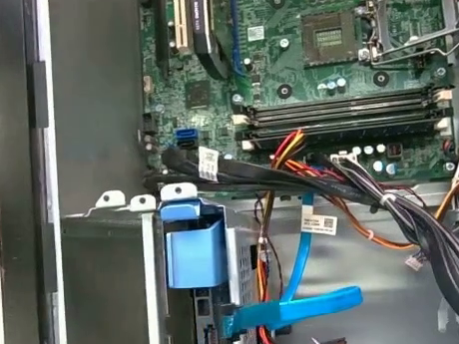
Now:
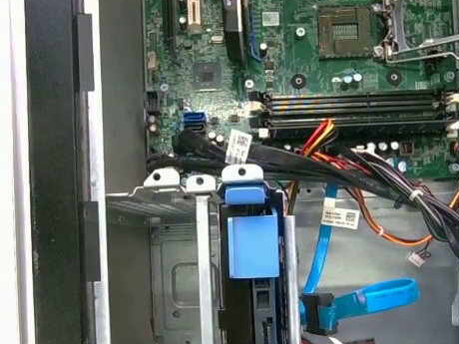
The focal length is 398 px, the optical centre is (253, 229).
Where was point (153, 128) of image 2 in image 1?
[148, 146]
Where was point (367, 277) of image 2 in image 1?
[366, 281]
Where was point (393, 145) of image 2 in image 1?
[379, 147]
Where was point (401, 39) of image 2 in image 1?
[386, 39]
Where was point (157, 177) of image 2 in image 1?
[106, 199]
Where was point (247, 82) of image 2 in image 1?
[235, 96]
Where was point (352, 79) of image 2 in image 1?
[336, 84]
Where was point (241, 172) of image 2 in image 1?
[178, 190]
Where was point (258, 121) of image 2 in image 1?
[242, 133]
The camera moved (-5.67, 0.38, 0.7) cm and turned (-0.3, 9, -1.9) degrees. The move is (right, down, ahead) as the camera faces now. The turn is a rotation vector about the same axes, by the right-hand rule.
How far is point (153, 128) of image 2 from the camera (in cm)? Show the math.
In image 1: (148, 146)
Lens distortion: small
Without the rotation = (148, 146) rotated by (0.3, -9, 1.9) degrees = (81, 134)
Parallax in x = 81 − 153 = -72 px
Pixels from centre = 81 − 253 = -172 px
Depth = (focal length × move right − pixels from centre × move ahead) / parallax = (398 × (-5.67) − (-172) × 0.7) / (-72) = (-2256.66 − (-120.4)) / (-72) = -2136.26 / (-72) = 29.7 cm
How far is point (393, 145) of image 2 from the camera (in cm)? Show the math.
In image 1: (379, 147)
Lens distortion: small
Without the rotation = (379, 147) rotated by (0.3, -9, 1.9) degrees = (316, 151)
Parallax in x = 316 − 393 = -77 px
Pixels from centre = 316 − 253 = 63 px
Depth = (focal length × move right − pixels from centre × move ahead) / parallax = (398 × (-5.67) − 63 × 0.7) / (-77) = (-2256.66 − 44.1) / (-77) = -2300.76 / (-77) = 29.9 cm
